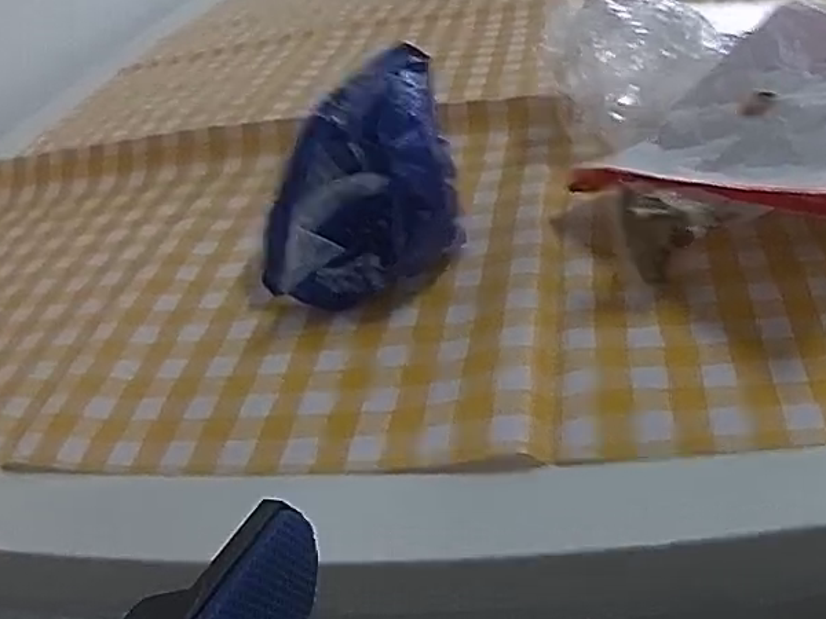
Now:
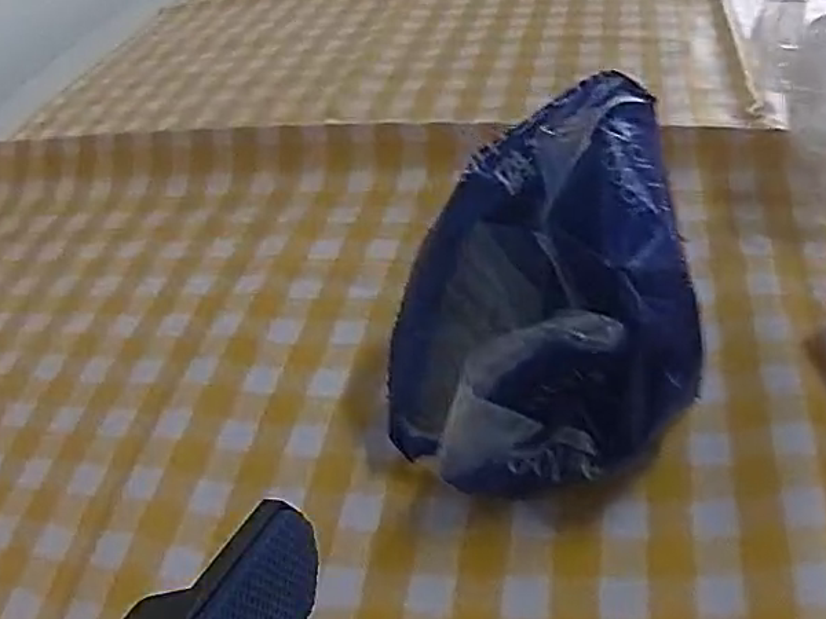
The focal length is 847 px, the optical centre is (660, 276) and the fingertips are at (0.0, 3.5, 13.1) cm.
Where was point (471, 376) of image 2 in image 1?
[297, 218]
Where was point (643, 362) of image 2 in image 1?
[400, 203]
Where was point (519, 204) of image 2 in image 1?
[343, 130]
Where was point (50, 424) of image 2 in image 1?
[42, 315]
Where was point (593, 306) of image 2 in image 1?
[372, 171]
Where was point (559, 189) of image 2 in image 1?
[363, 114]
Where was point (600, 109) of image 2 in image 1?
[394, 65]
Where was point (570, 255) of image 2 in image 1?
[364, 148]
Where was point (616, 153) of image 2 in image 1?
[397, 88]
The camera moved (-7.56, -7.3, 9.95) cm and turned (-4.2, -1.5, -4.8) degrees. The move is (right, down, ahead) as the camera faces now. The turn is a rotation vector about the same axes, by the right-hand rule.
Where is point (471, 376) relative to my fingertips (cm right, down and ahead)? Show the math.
In image 1: (297, 218)
Lens distortion: large, but it has little effect on this depth
Without the rotation = (297, 218) rotated by (4.2, 1.5, 4.8) degrees = (329, 127)
Parallax in y = 127 - 376 = -249 px
Pixels from centre = 127 - 276 = -149 px
Depth = (focal length * move down - pixels from centre * move ahead) / parallax = (847 * (-7.3) - (-149) * 9.95) / (-249) = (-6183.1 - (-1482.55)) / (-249) = -4700.55 / (-249) = 18.9 cm
Right of the camera = (x - centre x) * depth / focal length = (471 - 660) * 18.9 / 847 = -4.2 cm
Down from the camera = (y - centre y) * depth / focal length = (376 - 276) * 18.9 / 847 = 2.2 cm
Offset = (right, down, depth) - fingertips = (-4.2, 2.2, 18.9) - (0.0, 3.5, 13.1) = (-4.2, -1.3, 5.8) cm
Would the fingertips close on that exact spot? no
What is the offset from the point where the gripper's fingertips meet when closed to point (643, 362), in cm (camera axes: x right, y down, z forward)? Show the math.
In image 1: (400, 203)
Lens distortion: small
Without the rotation = (400, 203) rotated by (4.2, 1.5, 4.8) degrees = (431, 120)
Parallax in y = 120 - 362 = -242 px
Pixels from centre = 120 - 276 = -156 px
Depth = (focal length * move down - pixels from centre * move ahead) / parallax = (847 * (-7.3) - (-156) * 9.95) / (-242) = (-6183.1 - (-1552.2)) / (-242) = -4630.9 / (-242) = 19.1 cm
Right of the camera = (x - centre x) * depth / focal length = (643 - 660) * 19.1 / 847 = -0.4 cm
Down from the camera = (y - centre y) * depth / focal length = (362 - 276) * 19.1 / 847 = 1.9 cm
Offset = (right, down, depth) - fingertips = (-0.4, 1.9, 19.1) - (0.0, 3.5, 13.1) = (-0.4, -1.6, 6.0) cm
Would the fingertips close on that exact spot? no
